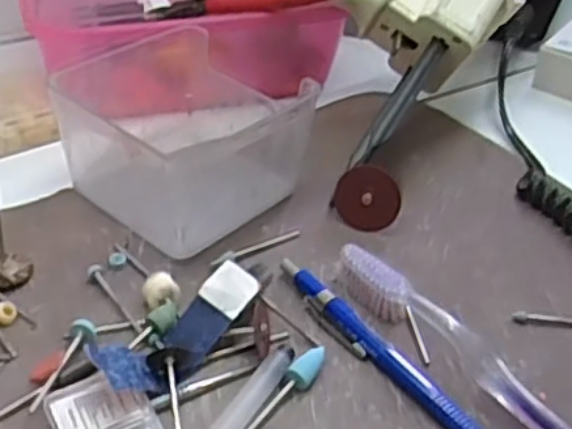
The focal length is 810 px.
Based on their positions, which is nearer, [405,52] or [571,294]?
[571,294]

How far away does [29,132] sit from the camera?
43.5 cm

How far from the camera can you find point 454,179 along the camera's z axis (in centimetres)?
42.8

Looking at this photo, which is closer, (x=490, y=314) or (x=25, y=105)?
(x=490, y=314)

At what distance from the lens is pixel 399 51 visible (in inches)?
17.66

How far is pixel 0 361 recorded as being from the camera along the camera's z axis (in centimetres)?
31.5

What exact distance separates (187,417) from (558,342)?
0.158m

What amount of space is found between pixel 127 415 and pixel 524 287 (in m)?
0.189

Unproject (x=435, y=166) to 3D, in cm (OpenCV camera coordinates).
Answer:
(8.1, -2.6, 43.6)

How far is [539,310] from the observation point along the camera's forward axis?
361 mm

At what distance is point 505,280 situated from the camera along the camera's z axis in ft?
1.228

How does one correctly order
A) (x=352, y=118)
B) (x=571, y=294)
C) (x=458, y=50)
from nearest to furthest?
1. (x=571, y=294)
2. (x=458, y=50)
3. (x=352, y=118)

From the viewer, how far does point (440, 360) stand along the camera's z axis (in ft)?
1.085

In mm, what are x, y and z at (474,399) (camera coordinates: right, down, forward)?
(73, 71, 316)

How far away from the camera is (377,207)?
38.6 centimetres

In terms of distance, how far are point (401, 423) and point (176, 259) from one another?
12.5 cm

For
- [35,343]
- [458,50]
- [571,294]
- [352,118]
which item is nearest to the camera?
[35,343]

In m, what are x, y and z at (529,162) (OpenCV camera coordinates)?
(0.135, -0.029, 0.445)

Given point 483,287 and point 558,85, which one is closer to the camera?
point 483,287

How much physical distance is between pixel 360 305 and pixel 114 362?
113 millimetres

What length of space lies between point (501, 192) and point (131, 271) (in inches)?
7.72

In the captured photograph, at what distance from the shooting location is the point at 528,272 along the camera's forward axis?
0.381 metres

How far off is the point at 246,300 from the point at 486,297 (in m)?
0.112
